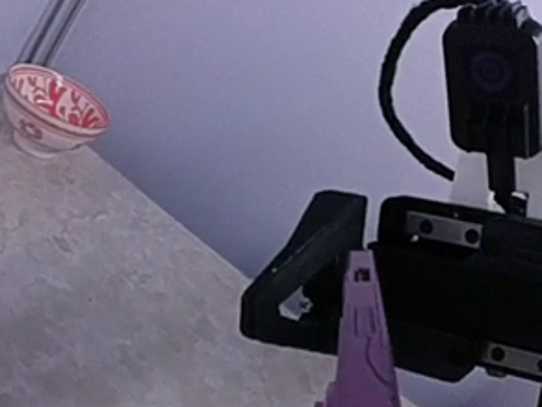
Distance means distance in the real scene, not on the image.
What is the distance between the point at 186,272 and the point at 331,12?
31.3 centimetres

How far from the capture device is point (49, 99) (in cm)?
66.1

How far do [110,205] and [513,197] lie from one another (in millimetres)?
466

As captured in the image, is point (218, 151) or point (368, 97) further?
point (218, 151)

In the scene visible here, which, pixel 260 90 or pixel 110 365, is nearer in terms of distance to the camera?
pixel 110 365

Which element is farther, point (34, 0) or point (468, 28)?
point (34, 0)

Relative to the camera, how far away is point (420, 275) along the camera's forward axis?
0.250m

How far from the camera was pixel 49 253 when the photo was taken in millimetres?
507

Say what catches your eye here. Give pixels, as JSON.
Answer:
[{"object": "red-patterned bowl", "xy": [52, 103]}]

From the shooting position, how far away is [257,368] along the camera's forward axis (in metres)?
0.545

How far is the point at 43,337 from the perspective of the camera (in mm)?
422

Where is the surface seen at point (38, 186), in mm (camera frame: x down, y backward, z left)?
(-17, -579, 214)

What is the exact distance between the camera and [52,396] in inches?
15.07

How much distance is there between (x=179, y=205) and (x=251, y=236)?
97mm

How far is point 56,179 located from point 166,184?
18.6cm

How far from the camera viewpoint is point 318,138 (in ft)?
2.341

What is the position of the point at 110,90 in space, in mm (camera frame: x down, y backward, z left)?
(-139, -785, 198)

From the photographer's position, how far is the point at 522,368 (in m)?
0.230
